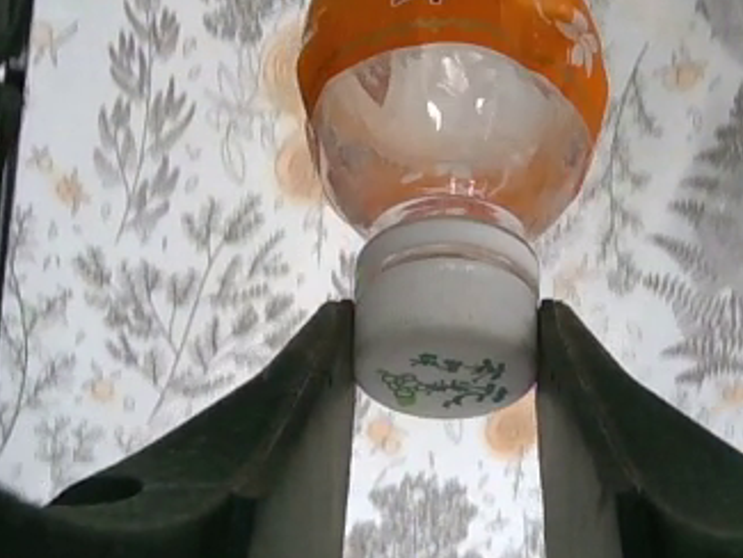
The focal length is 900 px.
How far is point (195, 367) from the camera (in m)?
0.407
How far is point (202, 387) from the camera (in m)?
0.412
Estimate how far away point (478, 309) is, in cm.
12.7
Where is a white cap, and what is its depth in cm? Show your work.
Pixel: (446, 284)
Endpoints: (445, 218), (445, 417)
Size in pixels = 417 - 218 = 199 px
Real size: about 3.0 cm
Depth = focal length * real size / size in pixels = 900 * 3.0 / 199 = 13.6 cm
